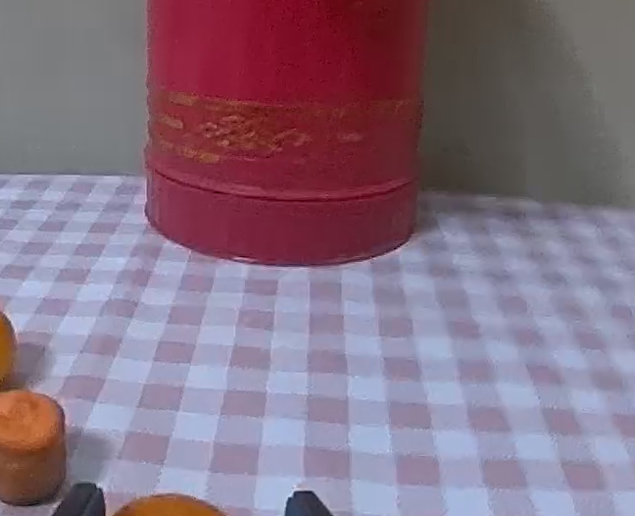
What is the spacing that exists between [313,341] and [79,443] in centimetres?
10.8

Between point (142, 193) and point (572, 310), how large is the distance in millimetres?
258

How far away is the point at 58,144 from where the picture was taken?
0.495m

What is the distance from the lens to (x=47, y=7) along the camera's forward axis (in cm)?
45.6

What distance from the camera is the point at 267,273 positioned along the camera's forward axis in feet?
1.153

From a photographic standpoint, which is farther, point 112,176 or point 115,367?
point 112,176

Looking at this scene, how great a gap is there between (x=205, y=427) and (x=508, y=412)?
4.39 inches

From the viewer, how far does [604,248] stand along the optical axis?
415mm

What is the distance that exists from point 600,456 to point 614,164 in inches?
12.17

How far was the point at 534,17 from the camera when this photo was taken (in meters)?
0.458

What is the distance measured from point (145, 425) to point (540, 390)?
152 millimetres

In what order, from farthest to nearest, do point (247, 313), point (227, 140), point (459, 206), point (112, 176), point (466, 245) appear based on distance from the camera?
point (112, 176)
point (459, 206)
point (466, 245)
point (227, 140)
point (247, 313)

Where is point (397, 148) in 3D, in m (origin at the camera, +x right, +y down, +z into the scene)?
(0.041, -0.055, 0.368)

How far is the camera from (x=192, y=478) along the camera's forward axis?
0.713 ft

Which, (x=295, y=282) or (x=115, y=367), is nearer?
(x=115, y=367)

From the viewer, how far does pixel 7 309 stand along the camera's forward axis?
0.302 meters

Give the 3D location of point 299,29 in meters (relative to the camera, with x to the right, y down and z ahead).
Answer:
(-0.006, -0.103, 0.320)

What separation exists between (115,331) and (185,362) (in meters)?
0.038

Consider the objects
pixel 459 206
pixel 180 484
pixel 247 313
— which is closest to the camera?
pixel 180 484

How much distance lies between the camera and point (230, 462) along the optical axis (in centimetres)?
22.7

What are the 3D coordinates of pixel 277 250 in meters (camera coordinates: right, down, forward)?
(-0.019, -0.004, 0.356)

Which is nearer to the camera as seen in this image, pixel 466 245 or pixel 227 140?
pixel 227 140

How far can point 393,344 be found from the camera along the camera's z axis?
0.987 feet
